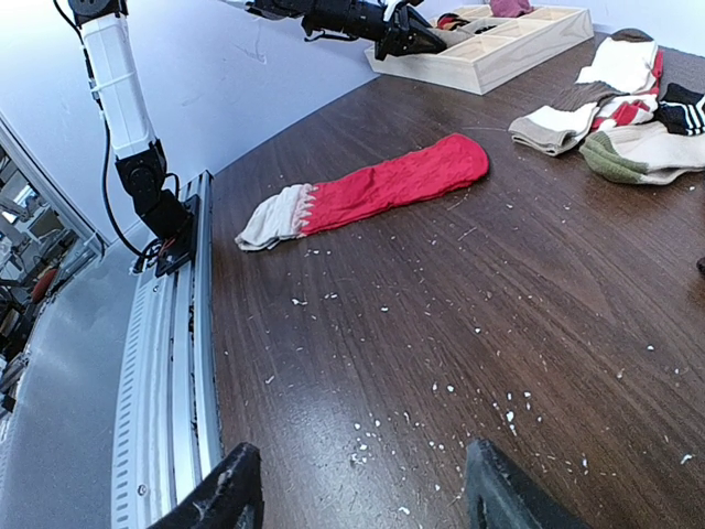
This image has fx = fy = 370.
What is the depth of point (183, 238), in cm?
49.3
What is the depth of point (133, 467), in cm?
25.2
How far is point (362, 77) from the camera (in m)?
0.705
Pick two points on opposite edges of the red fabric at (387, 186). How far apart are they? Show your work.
Physical size ≈ 19.1 cm
Opposite edges: (307, 217), (483, 151)
Apparent size = √((483 − 307)² + (217 − 151)²) = 188 px
